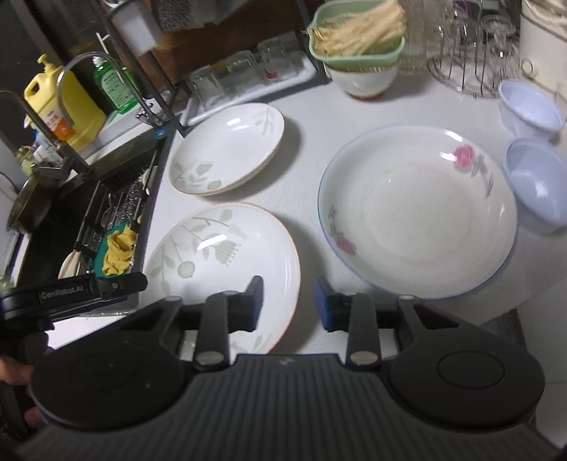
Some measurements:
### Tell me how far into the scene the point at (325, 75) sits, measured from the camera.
0.413 m

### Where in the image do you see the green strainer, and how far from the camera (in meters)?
(358, 53), 0.303 m

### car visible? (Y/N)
N

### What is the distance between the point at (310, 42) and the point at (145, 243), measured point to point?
0.378 m

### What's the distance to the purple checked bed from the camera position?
not visible

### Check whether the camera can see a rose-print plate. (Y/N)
Y

